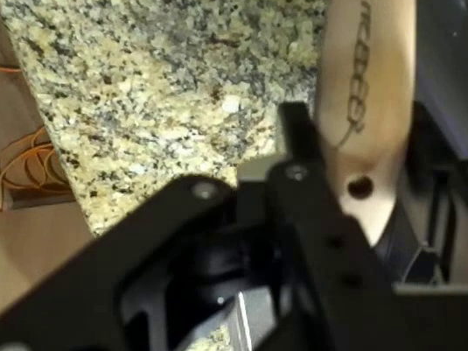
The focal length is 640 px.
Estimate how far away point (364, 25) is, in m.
0.149
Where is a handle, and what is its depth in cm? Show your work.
Location: (366, 62)
Opposite edges: (329, 0), (415, 8)
Span in the image = √((415 - 329)² + (8 - 0)²) = 86 px
Physical span ≈ 2.0 cm
Depth = focal length × physical span / span in the image = 640 × 2.0 / 86 = 14.9 cm
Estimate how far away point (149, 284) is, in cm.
9.8
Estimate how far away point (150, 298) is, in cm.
9.8
